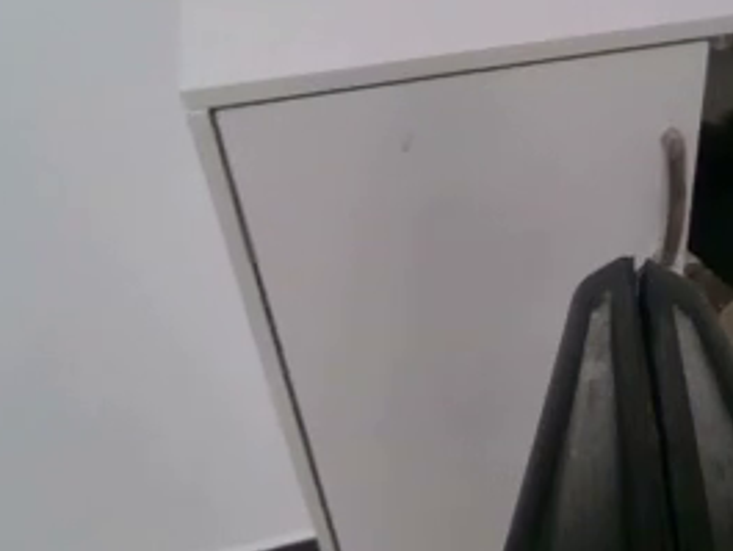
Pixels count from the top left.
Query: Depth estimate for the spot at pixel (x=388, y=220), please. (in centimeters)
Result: 55 cm
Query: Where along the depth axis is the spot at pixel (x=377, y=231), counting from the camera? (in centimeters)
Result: 55 cm
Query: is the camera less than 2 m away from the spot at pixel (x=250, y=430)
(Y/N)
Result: Y
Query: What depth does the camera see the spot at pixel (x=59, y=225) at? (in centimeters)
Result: 90 cm
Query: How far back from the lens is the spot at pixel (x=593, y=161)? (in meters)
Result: 0.55 m
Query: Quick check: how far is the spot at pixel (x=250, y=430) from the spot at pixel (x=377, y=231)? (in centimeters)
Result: 60 cm
